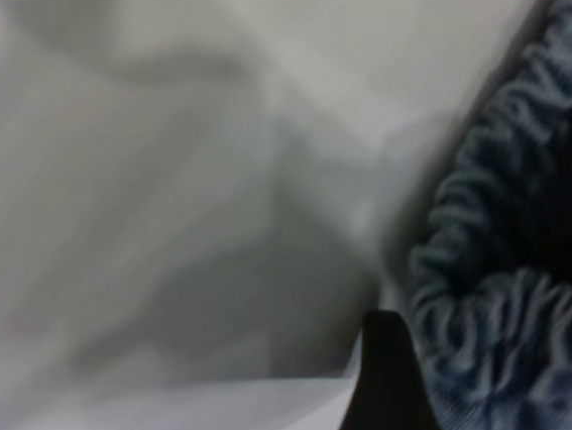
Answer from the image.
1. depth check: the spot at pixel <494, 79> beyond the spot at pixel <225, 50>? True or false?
true
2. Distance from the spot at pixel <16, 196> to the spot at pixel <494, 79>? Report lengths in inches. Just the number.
3.6
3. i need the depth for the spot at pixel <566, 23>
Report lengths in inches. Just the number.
4.7
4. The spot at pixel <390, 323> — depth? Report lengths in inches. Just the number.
4.7
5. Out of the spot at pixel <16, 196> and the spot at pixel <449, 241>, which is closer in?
spot at pixel <16, 196>
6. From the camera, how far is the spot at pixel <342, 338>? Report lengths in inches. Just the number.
5.2
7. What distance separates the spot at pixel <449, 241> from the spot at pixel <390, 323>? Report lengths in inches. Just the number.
0.8
